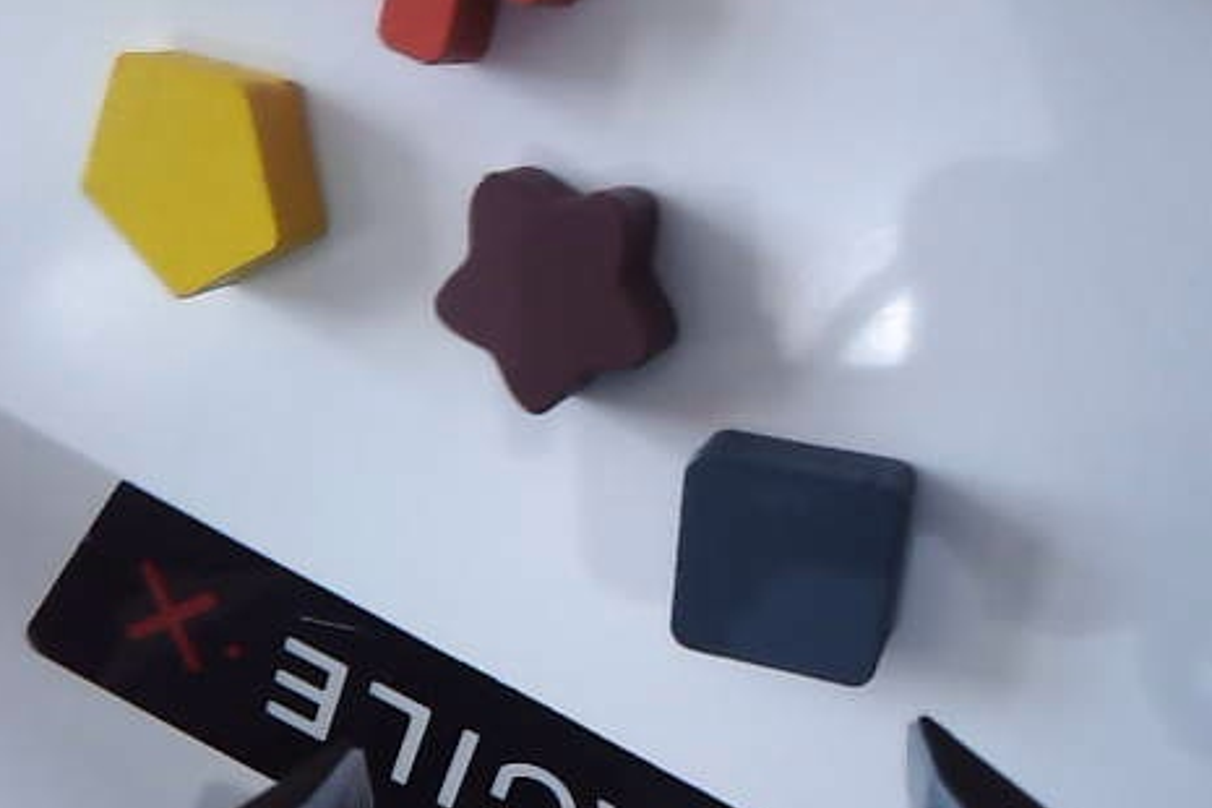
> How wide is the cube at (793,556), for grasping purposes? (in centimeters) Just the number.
3.2
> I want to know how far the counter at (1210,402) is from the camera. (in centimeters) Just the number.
15.1
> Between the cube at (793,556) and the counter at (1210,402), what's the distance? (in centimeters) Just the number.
5.7
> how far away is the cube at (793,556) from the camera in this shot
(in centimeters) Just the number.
16.2
